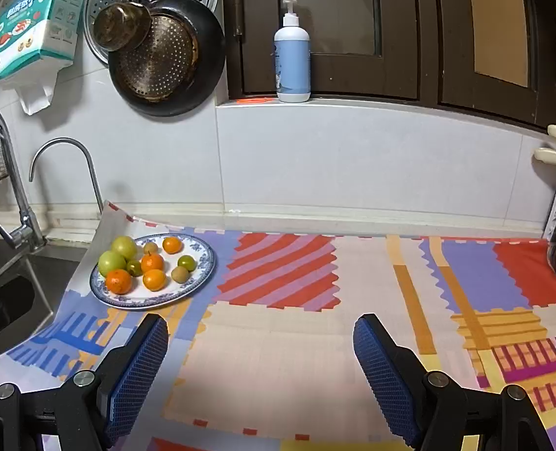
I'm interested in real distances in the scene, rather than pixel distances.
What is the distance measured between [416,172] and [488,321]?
0.28 meters

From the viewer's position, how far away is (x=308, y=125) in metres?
0.48

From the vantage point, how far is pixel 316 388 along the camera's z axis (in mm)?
284

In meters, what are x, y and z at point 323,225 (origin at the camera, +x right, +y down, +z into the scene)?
(0.083, -0.001, 0.550)

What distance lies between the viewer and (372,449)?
214 millimetres

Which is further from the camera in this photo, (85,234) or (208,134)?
(85,234)

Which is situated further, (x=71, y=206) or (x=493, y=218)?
(x=71, y=206)

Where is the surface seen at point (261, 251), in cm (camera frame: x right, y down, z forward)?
(-2.8, 4.5, 53.1)

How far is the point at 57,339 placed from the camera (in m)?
0.31

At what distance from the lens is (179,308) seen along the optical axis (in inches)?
15.64

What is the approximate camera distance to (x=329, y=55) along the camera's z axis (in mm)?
484

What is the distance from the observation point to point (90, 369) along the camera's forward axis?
285 mm

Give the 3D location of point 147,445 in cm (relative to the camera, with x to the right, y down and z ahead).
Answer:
(-12.2, 21.2, 21.2)

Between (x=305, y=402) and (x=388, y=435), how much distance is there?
94 millimetres

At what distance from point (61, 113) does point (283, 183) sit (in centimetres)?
52.2

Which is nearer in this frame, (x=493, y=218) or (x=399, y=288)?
(x=399, y=288)

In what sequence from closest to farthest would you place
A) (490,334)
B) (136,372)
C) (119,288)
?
(136,372)
(490,334)
(119,288)

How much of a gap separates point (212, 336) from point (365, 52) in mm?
546

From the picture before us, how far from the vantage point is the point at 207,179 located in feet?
1.82

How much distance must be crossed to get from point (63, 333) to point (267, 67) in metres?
0.56

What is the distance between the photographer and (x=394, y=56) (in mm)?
465

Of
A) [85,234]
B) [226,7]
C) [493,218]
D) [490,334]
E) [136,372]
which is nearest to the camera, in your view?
[136,372]

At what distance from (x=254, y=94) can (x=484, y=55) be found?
1.574 feet
